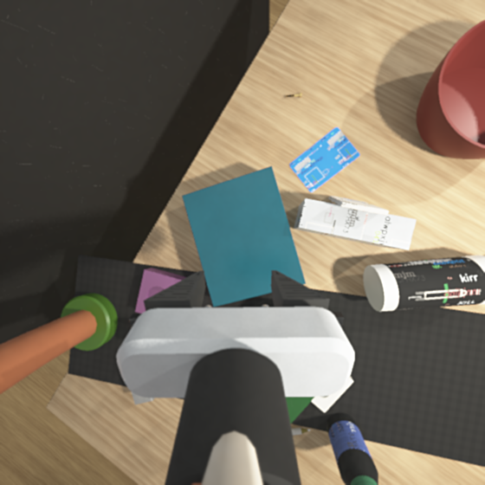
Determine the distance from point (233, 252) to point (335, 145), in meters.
0.214 meters
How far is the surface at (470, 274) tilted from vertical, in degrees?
65°
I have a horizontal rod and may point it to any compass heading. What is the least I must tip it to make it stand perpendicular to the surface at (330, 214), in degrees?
90°
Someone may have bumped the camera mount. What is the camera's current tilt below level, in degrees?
82°
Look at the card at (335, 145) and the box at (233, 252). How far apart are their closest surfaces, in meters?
0.030 meters
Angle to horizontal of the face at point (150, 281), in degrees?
0°
